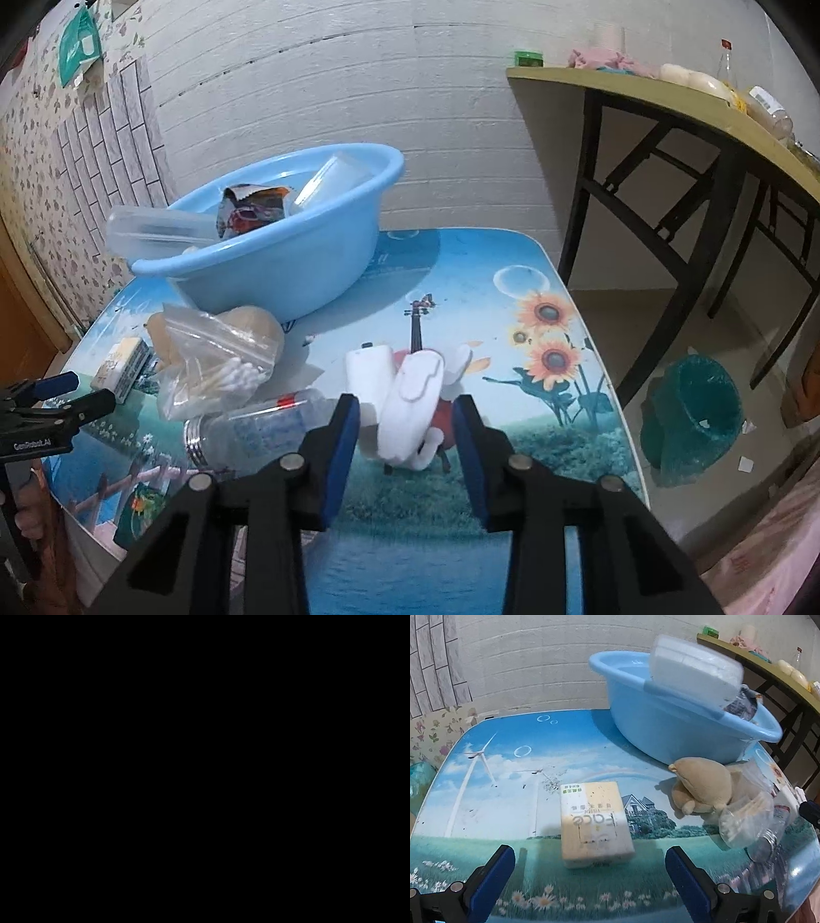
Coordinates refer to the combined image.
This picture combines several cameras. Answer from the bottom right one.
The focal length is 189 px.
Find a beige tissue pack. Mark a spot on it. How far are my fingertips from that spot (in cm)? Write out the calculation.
Where the fingertips would meet: pixel (588, 842), depth ≈ 13.1 cm
Beige tissue pack: pixel (594, 825), depth ≈ 12.6 cm
Ahead = object depth − fingertip depth = 12.6 − 13.1 = -0.5 cm
Right of the fingertips ≈ 0.4 cm
Down from the fingertips ≈ -1.4 cm
Straight-line distance = √(ahead² + right² + down²) = √((-0.5)² + 0.4² + (-1.4)²) = 1.5 cm
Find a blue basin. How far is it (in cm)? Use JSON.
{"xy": [674, 723], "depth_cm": 14.0}
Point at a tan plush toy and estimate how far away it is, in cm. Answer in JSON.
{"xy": [701, 784], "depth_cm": 12.8}
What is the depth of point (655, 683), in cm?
10.9
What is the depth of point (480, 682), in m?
0.531
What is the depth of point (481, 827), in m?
0.145
